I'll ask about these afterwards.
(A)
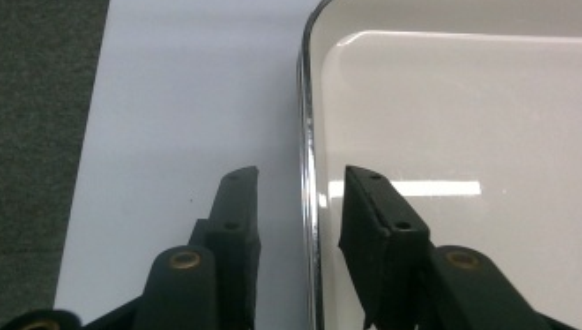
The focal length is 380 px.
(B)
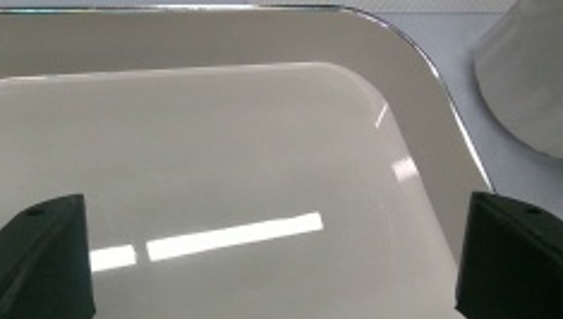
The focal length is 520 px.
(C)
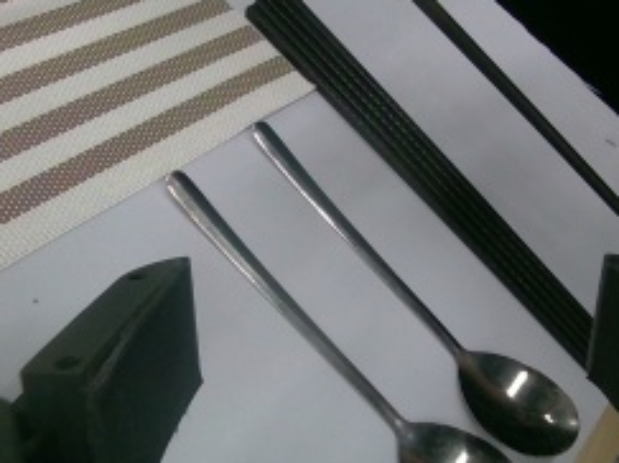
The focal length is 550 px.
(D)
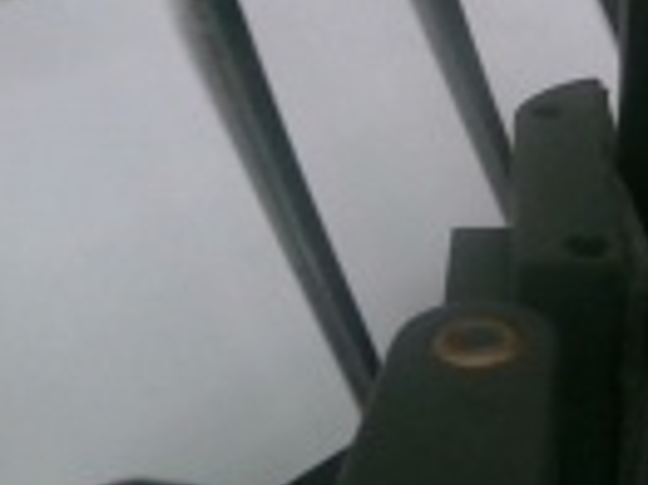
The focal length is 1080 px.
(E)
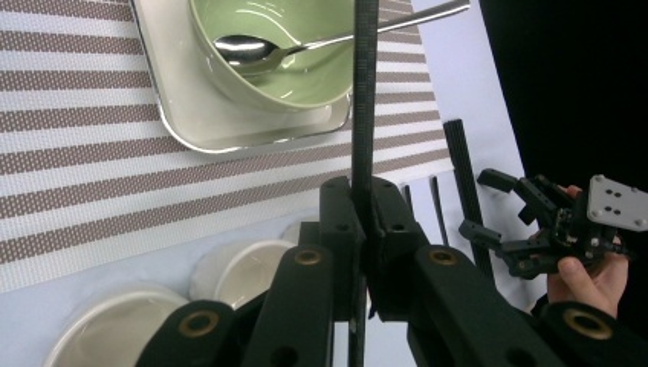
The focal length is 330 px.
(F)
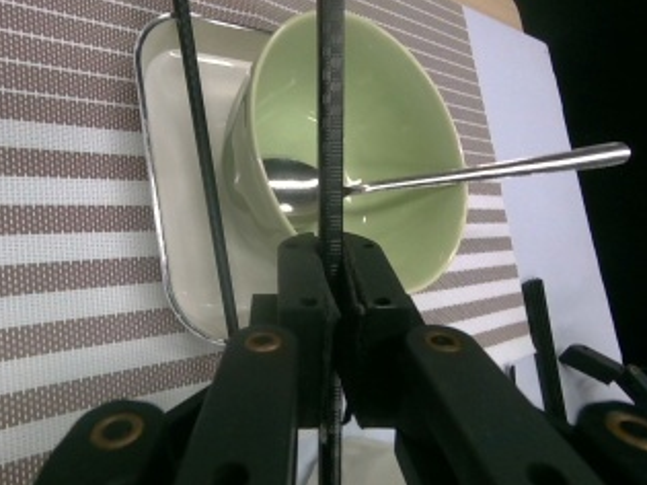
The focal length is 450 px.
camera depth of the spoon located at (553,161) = 223 millimetres
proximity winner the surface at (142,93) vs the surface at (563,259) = the surface at (142,93)
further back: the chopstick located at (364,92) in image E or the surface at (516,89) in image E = the surface at (516,89) in image E
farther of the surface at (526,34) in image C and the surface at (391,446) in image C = the surface at (526,34) in image C
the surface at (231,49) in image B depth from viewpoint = 157 millimetres
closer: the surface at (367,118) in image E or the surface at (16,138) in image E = the surface at (367,118) in image E
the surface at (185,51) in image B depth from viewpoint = 151 millimetres
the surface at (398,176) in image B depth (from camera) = 169 millimetres
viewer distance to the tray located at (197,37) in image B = 149 millimetres
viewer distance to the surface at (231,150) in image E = 224 millimetres
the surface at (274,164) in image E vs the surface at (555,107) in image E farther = the surface at (555,107) in image E
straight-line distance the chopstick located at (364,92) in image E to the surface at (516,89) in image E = 525 millimetres
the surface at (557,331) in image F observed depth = 400 millimetres
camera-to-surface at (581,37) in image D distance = 225 millimetres
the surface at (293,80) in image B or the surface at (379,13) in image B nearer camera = the surface at (293,80) in image B
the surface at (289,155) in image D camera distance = 191 millimetres
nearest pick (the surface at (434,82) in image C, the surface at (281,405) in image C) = the surface at (281,405) in image C
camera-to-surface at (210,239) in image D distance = 184 millimetres
